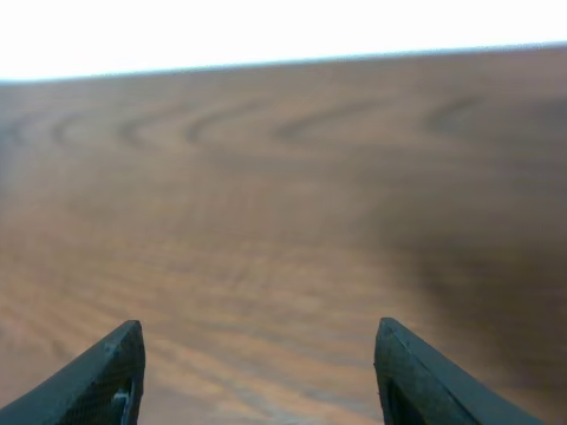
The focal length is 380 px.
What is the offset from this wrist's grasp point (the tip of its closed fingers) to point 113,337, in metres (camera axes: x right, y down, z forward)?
(-0.030, -0.008, -0.015)

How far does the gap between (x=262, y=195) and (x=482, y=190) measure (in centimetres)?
17.5

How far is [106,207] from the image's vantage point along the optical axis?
38.4cm

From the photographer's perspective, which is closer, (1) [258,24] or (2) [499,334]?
(2) [499,334]

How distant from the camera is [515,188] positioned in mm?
294

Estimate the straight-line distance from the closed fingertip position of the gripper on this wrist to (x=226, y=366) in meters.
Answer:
0.20

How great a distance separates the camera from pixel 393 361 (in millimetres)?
85

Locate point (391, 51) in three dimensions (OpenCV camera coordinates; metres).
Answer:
(0.108, -0.161, 0.389)

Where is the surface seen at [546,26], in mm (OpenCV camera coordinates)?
(224, -159, 339)

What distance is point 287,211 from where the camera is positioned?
330 millimetres

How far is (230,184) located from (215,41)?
0.18 metres

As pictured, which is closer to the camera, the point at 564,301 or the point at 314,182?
the point at 564,301

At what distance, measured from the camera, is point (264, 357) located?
0.28 metres

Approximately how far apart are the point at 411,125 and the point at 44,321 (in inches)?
14.73

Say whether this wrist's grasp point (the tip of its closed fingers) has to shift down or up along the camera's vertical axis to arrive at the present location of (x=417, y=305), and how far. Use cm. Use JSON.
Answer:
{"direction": "down", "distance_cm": 2.9}

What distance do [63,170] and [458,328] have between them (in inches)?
16.83

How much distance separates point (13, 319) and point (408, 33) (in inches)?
18.17

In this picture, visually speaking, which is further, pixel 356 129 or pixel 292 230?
pixel 356 129

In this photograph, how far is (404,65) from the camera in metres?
0.38

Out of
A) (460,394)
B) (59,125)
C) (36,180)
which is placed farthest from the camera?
(59,125)

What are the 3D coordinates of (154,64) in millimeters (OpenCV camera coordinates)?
(-163, -187, 472)

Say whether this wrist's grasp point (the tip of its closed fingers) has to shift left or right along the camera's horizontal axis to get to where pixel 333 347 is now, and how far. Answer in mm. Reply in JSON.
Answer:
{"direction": "right", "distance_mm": 41}

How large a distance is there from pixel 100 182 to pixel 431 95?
344 mm

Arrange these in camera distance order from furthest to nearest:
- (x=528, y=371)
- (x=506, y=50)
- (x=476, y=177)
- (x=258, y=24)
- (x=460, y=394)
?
1. (x=258, y=24)
2. (x=506, y=50)
3. (x=476, y=177)
4. (x=528, y=371)
5. (x=460, y=394)

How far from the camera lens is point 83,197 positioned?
0.40m

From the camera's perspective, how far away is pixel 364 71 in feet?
1.27

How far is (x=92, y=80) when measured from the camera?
50.3 cm
